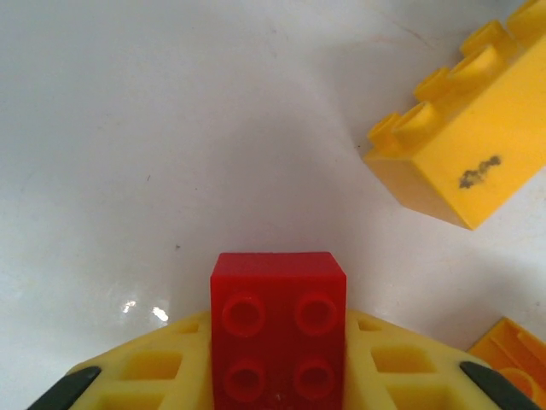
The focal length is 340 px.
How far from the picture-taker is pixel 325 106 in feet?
0.297

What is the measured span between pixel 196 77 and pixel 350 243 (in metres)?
0.062

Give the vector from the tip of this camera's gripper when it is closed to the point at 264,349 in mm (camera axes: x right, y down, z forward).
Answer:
(-4, -3, -19)

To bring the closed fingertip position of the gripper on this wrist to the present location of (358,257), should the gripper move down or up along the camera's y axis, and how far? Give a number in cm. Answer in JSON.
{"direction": "up", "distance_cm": 2.0}

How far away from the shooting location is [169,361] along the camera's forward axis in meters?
0.071

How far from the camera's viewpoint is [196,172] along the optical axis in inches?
3.61

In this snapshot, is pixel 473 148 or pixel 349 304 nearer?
pixel 473 148

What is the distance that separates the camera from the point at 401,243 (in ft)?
0.317

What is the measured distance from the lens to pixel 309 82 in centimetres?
9.0

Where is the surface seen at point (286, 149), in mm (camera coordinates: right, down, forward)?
(3, -15, 92)

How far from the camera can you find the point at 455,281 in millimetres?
99

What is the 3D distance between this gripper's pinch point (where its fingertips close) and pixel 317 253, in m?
0.024

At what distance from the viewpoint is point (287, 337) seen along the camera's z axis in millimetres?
74

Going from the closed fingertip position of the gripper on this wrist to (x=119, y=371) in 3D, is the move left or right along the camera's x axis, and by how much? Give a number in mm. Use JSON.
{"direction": "left", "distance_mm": 30}

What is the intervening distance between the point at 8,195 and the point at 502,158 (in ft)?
0.390

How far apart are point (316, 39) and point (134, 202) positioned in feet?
0.215

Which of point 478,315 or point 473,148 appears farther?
point 478,315

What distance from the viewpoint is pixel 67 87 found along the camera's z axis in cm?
8.7

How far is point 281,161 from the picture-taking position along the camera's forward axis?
0.302ft

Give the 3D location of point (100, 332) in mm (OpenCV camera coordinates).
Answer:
(-51, 37, 97)

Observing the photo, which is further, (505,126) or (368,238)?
(368,238)

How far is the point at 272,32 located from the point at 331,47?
1.6 cm

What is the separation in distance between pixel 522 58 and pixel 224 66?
6.5 cm

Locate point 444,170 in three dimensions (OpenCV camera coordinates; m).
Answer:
(0.032, -0.006, 0.063)
